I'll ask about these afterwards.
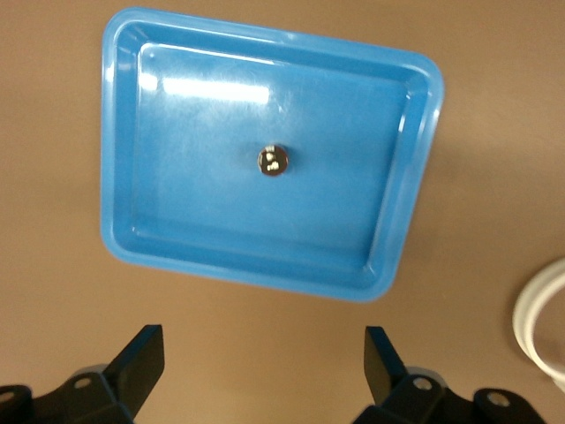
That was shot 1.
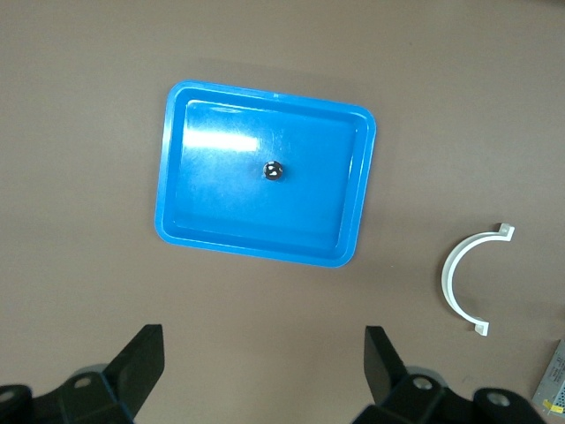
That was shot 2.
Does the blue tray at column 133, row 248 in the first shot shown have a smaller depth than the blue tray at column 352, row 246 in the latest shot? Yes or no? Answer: yes
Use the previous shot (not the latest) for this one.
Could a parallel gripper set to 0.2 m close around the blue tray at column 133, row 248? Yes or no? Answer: no
